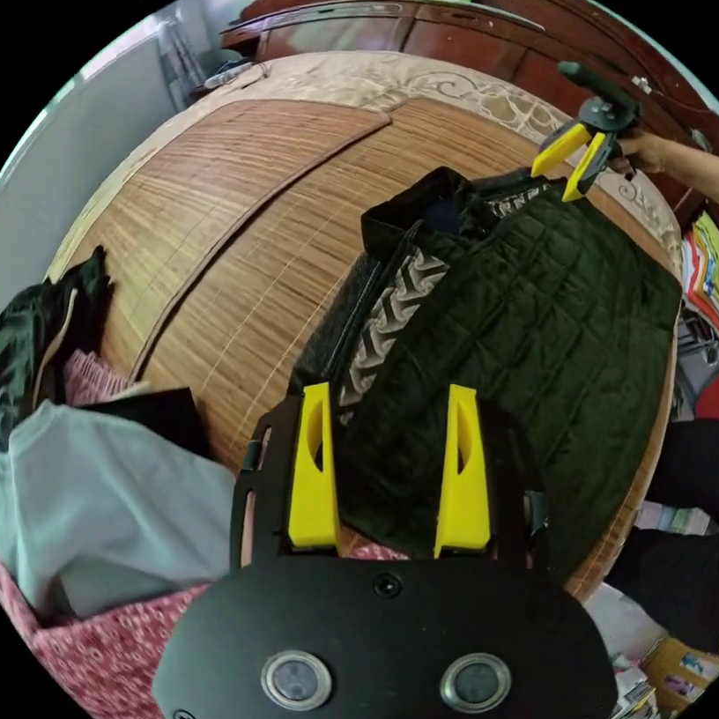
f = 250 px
Q: I'd like the distance from the camera to the spot at <381, 370>. (Unit: m) Reply in plain English.
A: The photo places the spot at <381, 370> at a depth of 0.210 m.
Q: How do the spot at <439, 224> and the spot at <551, 493> compare, which is closer to the camera? Reply in plain English.
A: Checking the spot at <439, 224> against the spot at <551, 493>, the one with less depth is the spot at <551, 493>.
Q: Report the depth value at the spot at <432, 504>. (Unit: m) Reply in plain English.
A: In this image, the depth of the spot at <432, 504> is roughly 0.170 m.
Q: Estimate the camera's range to the spot at <369, 218>. (Unit: m) Reply in plain English.
A: The z-distance from the camera to the spot at <369, 218> is 0.243 m.
Q: Let me check the distance from the spot at <381, 370> to the spot at <369, 218>. (Unit: m) Reply in plain English.
A: The Euclidean distance from the spot at <381, 370> to the spot at <369, 218> measures 0.163 m.
Q: Is the spot at <460, 212> nearer to the point the photo was taken from than the spot at <425, 380>? Reply YES or NO.
A: NO
Q: The spot at <439, 224> to the spot at <460, 212>, how far, in m? Reply in plain English.
A: The Euclidean distance from the spot at <439, 224> to the spot at <460, 212> measures 0.034 m.
Q: How long would a straight line from the spot at <425, 380> to the spot at <432, 504> be, in m? Reply in plain English.
A: A straight line from the spot at <425, 380> to the spot at <432, 504> would be 0.104 m long.
